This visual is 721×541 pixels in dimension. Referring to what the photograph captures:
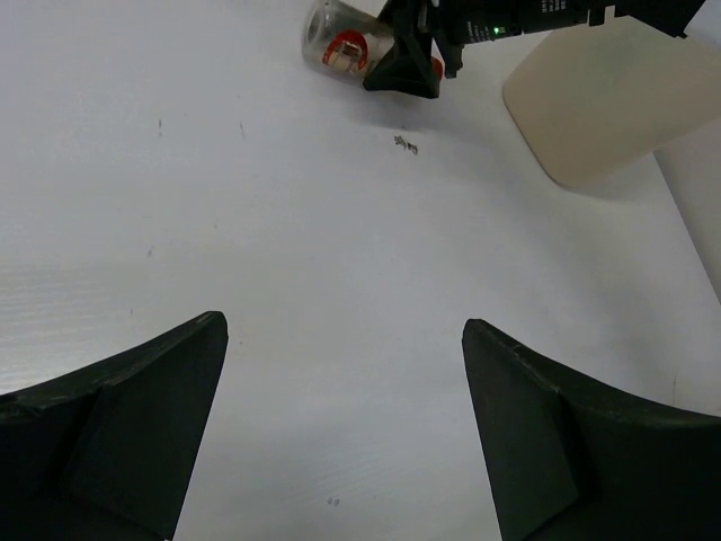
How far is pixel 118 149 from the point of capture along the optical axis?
1.020 ft

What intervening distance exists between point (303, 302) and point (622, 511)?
0.291 m

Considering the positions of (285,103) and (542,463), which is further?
(285,103)

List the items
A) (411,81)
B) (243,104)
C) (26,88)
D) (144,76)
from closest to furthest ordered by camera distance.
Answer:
(26,88)
(144,76)
(243,104)
(411,81)

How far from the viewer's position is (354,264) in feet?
1.233

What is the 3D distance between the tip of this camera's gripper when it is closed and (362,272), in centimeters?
22.9

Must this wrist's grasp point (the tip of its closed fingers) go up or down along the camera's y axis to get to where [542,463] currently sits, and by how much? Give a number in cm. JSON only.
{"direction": "down", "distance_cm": 1.9}

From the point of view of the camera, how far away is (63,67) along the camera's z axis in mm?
312

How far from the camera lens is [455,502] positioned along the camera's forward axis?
13.66 inches

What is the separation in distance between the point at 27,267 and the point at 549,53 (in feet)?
1.865

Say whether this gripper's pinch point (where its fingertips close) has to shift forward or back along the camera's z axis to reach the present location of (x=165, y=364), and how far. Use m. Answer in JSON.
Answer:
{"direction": "back", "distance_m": 0.045}

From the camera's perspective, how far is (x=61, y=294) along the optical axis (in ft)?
0.867

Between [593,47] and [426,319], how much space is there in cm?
36.6

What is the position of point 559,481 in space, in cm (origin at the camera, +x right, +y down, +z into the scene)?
(3.4, 3.6, 7.6)

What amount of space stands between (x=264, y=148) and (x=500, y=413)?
0.320m

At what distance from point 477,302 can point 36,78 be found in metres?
0.395

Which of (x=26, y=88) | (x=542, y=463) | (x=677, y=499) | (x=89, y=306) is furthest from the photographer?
(x=26, y=88)

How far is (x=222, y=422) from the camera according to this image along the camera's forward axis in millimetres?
285

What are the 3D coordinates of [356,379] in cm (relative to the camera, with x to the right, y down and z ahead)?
(-0.3, 8.0, 34.1)

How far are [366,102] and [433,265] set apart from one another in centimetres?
18.1

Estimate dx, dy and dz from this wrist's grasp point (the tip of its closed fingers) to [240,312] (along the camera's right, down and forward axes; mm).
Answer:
(-79, 10, 165)

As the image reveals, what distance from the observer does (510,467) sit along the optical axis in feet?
0.328

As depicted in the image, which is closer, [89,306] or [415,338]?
[89,306]

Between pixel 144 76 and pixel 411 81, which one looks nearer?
pixel 144 76

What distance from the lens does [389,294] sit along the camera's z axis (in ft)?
1.257

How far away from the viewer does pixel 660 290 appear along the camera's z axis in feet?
2.008

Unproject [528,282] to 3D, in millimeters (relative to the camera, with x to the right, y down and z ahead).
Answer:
(183, 8, 479)
